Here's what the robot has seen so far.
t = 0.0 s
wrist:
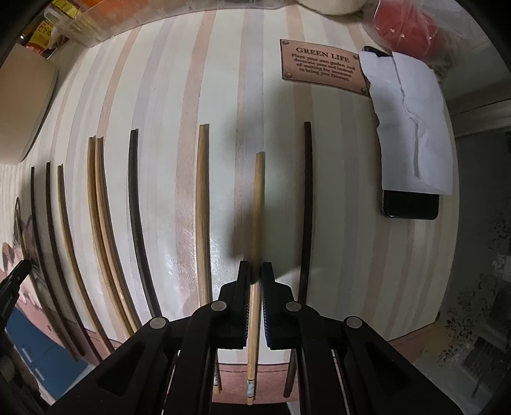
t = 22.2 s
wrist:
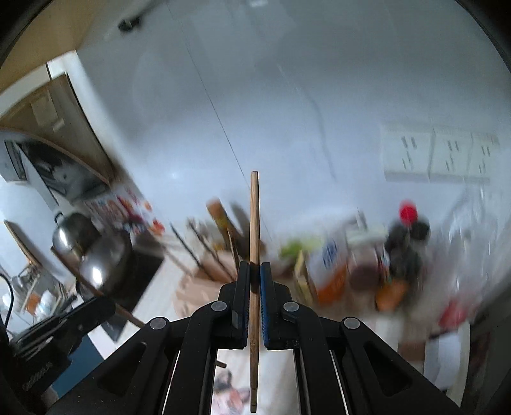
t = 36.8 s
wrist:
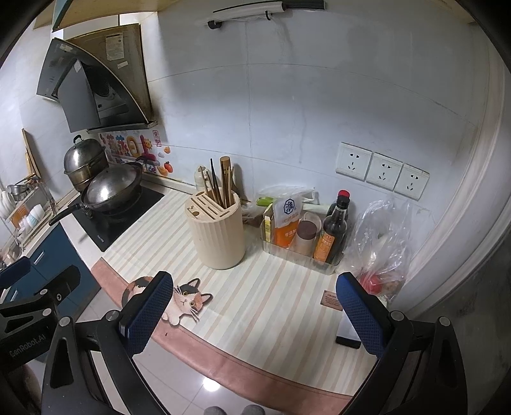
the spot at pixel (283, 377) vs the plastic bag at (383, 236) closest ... The spot at pixel (283, 377).
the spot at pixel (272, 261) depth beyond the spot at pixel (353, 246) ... 6.8 inches.
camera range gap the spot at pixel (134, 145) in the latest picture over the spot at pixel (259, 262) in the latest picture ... 10.6 inches.
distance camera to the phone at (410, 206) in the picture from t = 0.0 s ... 4.8 inches.
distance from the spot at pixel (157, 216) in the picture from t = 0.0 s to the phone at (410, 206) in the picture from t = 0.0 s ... 7.6 inches.
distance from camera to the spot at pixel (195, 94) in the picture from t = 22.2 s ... 11.3 inches.
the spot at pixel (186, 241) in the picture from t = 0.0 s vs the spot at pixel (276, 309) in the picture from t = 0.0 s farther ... The spot at pixel (186, 241) in the picture from t = 0.0 s.
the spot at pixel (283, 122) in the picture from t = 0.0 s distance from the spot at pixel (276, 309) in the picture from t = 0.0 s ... 4.4 inches.
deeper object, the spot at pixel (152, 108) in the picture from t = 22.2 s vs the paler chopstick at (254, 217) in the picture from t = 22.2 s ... The spot at pixel (152, 108) in the picture from t = 22.2 s.
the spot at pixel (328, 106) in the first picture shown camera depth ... 4.8 inches.
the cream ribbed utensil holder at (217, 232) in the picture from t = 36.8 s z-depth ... 18.8 inches.
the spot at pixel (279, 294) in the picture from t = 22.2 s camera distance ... 3.6 inches.
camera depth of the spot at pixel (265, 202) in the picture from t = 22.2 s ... 16.7 inches.
